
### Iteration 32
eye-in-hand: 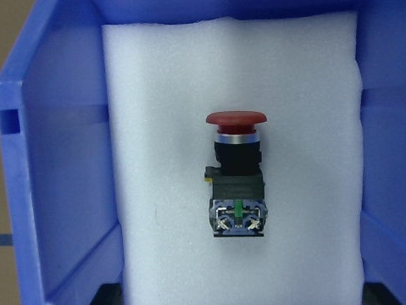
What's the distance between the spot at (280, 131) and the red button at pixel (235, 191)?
roughly 0.057 m
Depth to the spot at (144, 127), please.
roughly 0.272 m
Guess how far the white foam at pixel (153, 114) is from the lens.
roughly 0.271 m
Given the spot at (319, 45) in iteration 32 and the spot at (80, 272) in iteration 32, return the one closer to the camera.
the spot at (80, 272) in iteration 32

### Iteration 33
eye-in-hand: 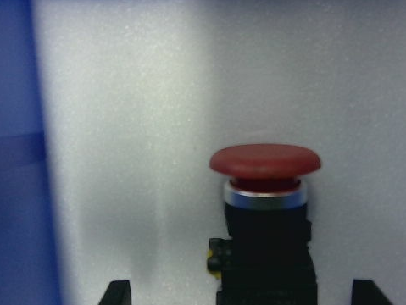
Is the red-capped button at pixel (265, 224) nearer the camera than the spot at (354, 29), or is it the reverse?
the red-capped button at pixel (265, 224)
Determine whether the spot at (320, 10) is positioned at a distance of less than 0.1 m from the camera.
no
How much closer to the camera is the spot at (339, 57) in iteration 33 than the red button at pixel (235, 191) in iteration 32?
0.091 m
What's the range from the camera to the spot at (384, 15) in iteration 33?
roughly 0.149 m
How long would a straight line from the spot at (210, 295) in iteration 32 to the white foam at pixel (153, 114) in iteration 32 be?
roughly 0.136 m
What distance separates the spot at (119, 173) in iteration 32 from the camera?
roughly 0.277 m
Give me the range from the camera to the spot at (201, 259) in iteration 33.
roughly 0.165 m
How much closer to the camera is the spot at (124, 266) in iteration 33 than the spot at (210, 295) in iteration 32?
0.116 m
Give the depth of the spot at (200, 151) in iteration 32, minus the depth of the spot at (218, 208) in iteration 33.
0.111 m
